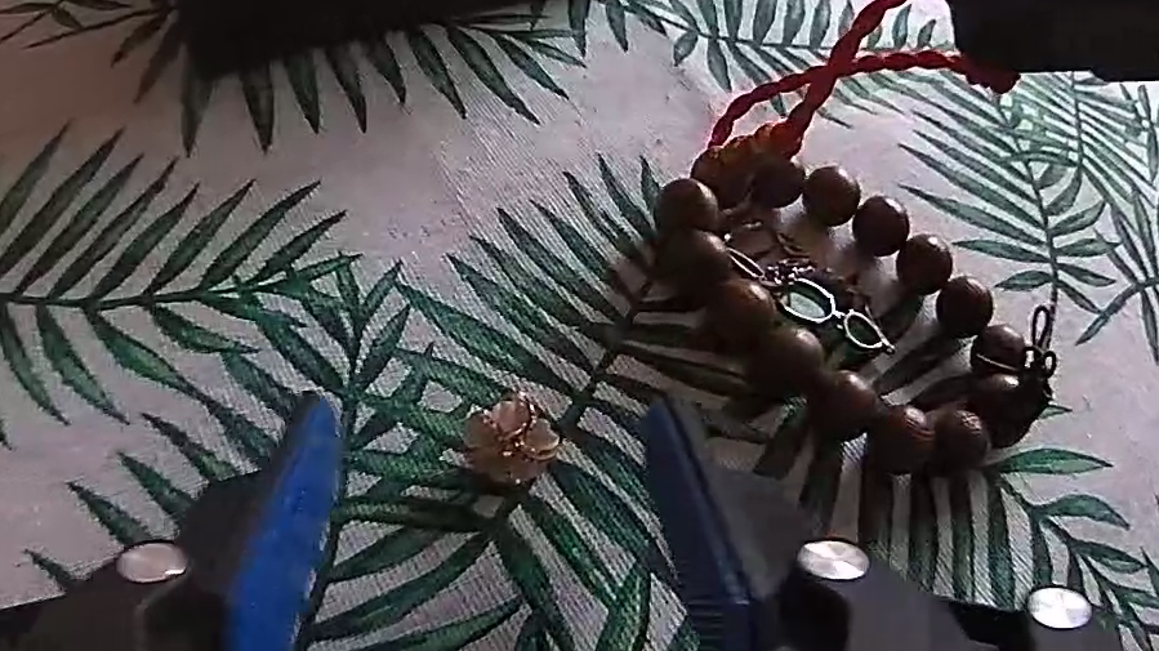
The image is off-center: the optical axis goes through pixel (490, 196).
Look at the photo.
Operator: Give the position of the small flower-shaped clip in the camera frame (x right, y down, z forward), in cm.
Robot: (0.3, 3.8, 12.7)
